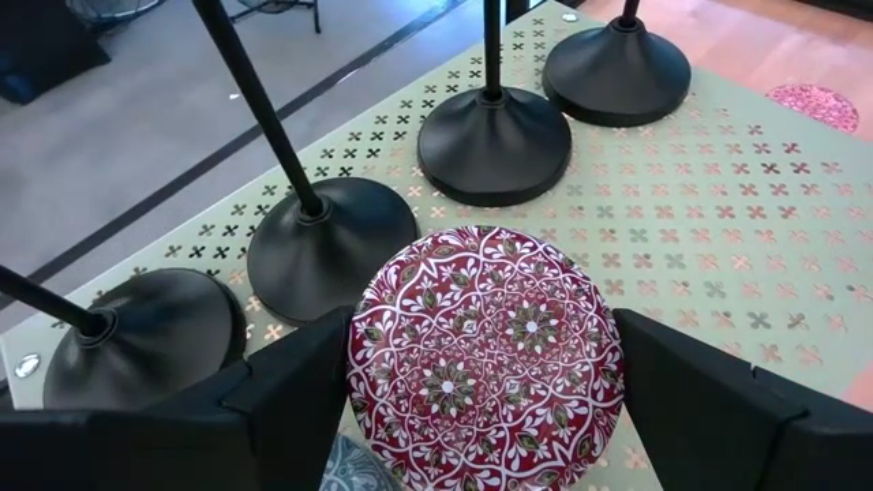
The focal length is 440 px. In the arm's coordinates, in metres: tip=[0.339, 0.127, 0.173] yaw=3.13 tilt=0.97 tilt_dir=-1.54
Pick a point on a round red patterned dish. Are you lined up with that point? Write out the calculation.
Round red patterned dish: at (484, 360)
Where the gripper would land if lowered vertically: (481, 326)
Offset right in the image ≈ 0.000 m
Offset up in the image ≈ -0.014 m
Image right, in the arm's axes = (cos(yaw), sin(yaw)) = (cos(3.13), sin(3.13)) = (-1.000, 0.012)
Image up, in the arm's axes = (-sin(yaw), cos(yaw)) = (-0.012, -1.000)
Move = offset right × image right + offset up × image up = 0.000 × (-1.000, 0.012) + (-0.014) × (-0.012, -1.000) = (0.000, 0.014) m
Target = tip + move = (0.339, 0.127) + (0.000, 0.014) = (0.339, 0.141) m
Length of the move = √(0.000² + 0.014²) = 0.014 m
Lined up (within 0.02 m)? 0.014 < 0.02, so yes
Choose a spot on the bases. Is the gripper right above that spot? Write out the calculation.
Bases: at (494, 137)
Where the gripper would land if lowered vertically: (481, 326)
Offset right in the image ≈ 0.011 m
Offset up in the image ≈ 0.094 m
Image right, in the arm's axes = (cos(yaw), sin(yaw)) = (cos(3.13), sin(3.13)) = (-1.000, 0.012)
Image up, in the arm's axes = (-sin(yaw), cos(yaw)) = (-0.012, -1.000)
Move = offset right × image right + offset up × image up = 0.011 × (-1.000, 0.012) + 0.094 × (-0.012, -1.000) = (-0.012, -0.094) m
Target = tip + move = (0.339, 0.127) + (-0.012, -0.094) = (0.327, 0.033) m
Length of the move = √((-0.012)² + (-0.094)²) = 0.095 m
Lined up (within 0.02 m)? 0.095 ≥ 0.02, so no
